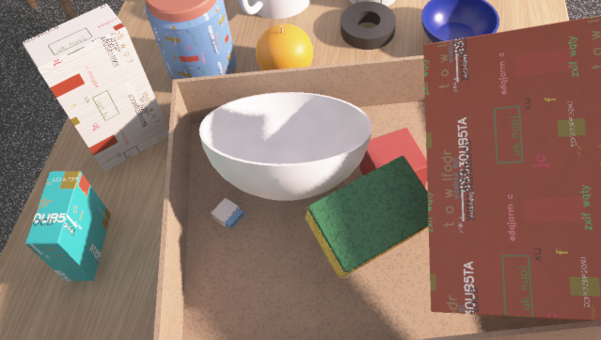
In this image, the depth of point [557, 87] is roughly 16.1 inches.
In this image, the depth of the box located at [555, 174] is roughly 15.8 inches.
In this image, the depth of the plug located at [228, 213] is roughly 22.4 inches.
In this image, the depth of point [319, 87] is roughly 24.2 inches.
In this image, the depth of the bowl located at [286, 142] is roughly 23.9 inches.
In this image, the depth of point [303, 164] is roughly 18.3 inches.
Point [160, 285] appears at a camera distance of 18.3 inches.
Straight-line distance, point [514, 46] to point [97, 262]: 17.1 inches.
